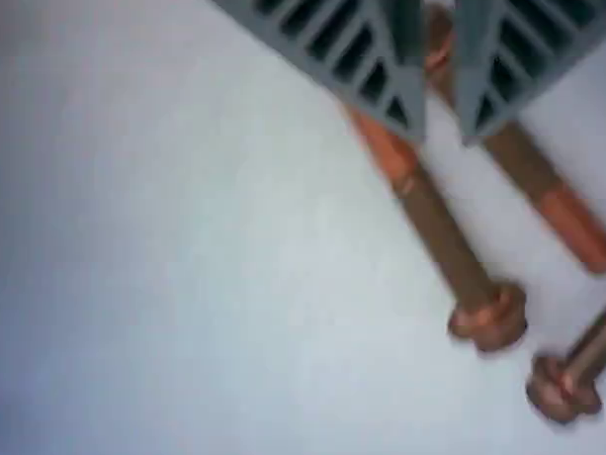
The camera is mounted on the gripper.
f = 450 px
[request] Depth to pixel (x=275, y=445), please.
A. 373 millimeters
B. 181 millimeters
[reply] B.
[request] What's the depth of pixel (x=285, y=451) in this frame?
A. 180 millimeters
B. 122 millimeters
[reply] A.
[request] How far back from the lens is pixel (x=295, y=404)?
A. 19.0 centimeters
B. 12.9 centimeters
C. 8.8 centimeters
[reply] A.
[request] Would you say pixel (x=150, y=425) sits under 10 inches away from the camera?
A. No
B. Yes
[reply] B.
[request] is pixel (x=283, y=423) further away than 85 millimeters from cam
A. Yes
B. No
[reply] A.
